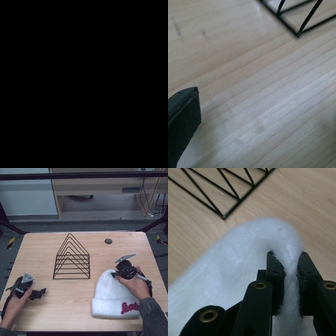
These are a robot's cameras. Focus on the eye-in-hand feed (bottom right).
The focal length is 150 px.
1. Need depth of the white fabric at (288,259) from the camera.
The depth is 10 centimetres.
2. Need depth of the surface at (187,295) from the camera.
The depth is 18 centimetres.
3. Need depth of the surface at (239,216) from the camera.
The depth is 21 centimetres.
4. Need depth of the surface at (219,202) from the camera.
The depth is 22 centimetres.
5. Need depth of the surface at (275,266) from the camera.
The depth is 9 centimetres.
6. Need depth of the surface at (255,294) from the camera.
The depth is 6 centimetres.
